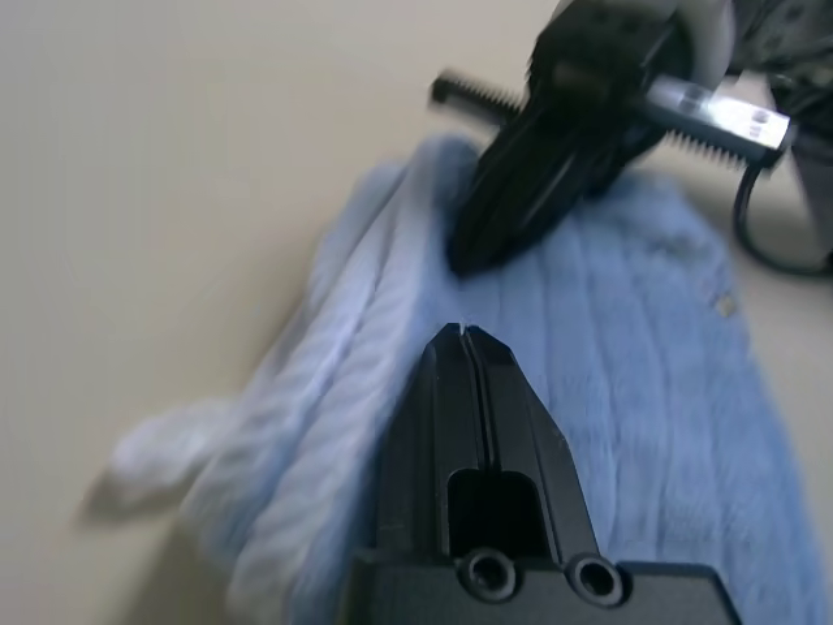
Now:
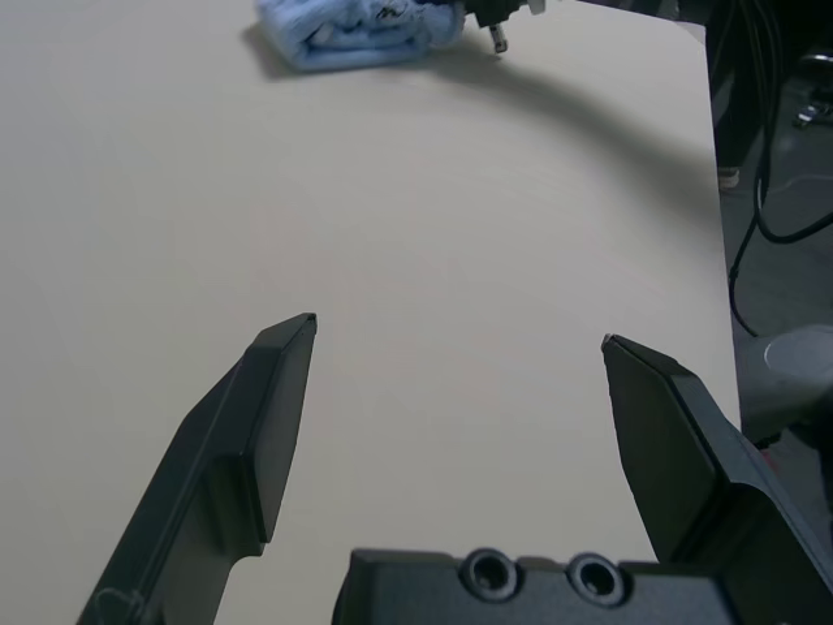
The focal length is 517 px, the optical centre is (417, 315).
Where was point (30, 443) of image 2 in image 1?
out of view
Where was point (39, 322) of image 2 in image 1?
out of view
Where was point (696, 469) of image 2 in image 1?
on the gripper
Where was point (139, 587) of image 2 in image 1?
on the gripper
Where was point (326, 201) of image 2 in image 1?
[256, 198]
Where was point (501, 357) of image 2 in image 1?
hidden
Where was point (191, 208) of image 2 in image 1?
[9, 191]
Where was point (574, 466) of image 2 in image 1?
out of view
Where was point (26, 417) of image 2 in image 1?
out of view
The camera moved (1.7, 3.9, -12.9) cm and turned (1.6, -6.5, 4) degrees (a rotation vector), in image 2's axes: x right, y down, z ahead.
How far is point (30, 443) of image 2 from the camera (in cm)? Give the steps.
Same point in image 1: out of view, so can't triangulate
Depth by eye ≈ 22.2 cm
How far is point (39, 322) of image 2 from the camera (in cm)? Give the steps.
Same point in image 1: out of view, so can't triangulate
Depth by eye ≈ 26.6 cm
